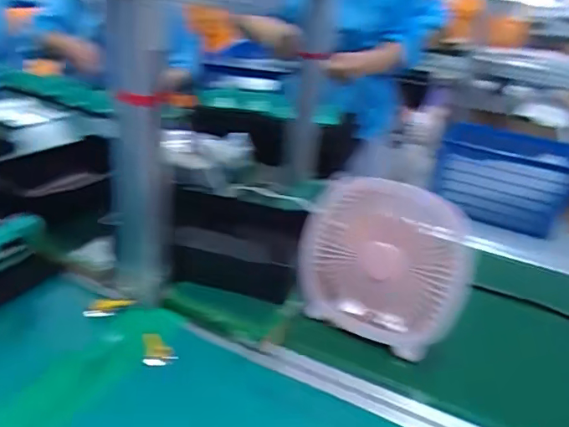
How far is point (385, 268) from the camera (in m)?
0.582
